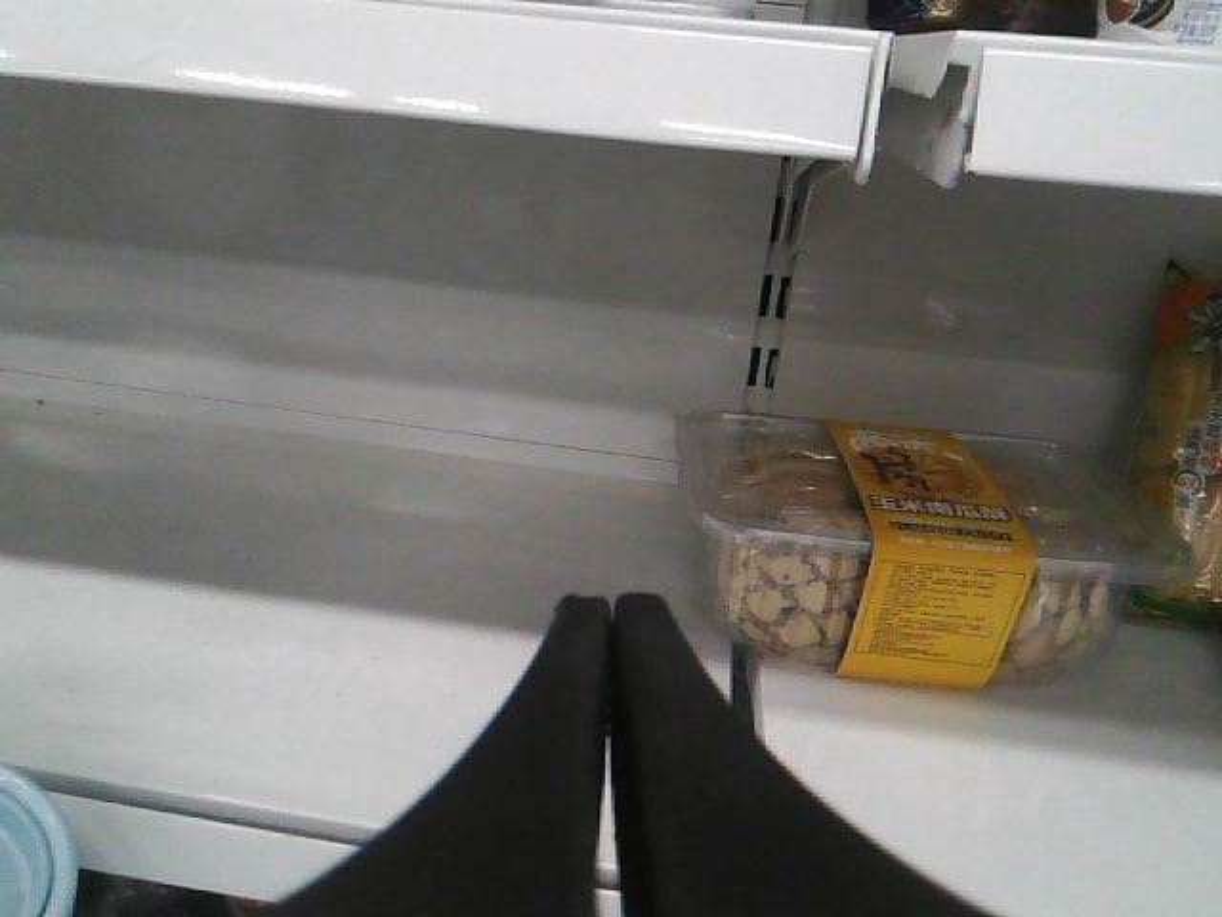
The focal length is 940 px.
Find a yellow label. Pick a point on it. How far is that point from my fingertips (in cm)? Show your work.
Where the fingertips would meet: pixel (610, 660), depth ≈ 12.0 cm
Yellow label: pixel (917, 554), depth ≈ 42.5 cm
Ahead = object depth - fingertip depth = 42.5 - 12.0 = 30.5 cm
Right of the fingertips ≈ 13.8 cm
Down from the fingertips ≈ 2.8 cm
Distance = √(ahead² + right² + down²) = √(30.5² + 13.8² + 2.8²) = 33.6 cm
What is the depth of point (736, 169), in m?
0.58
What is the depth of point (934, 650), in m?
0.45
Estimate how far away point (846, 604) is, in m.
0.45
